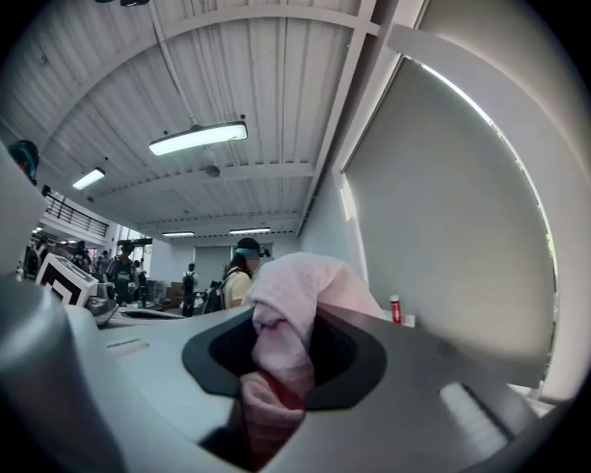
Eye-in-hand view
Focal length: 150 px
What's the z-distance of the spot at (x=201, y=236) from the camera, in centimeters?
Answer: 418.4
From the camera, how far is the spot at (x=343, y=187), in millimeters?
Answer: 1887
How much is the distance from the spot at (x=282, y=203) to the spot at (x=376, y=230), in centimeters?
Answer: 251.4
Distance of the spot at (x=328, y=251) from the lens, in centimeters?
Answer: 246.2
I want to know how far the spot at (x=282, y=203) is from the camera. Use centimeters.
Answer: 347.8
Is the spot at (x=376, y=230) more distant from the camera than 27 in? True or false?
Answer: true
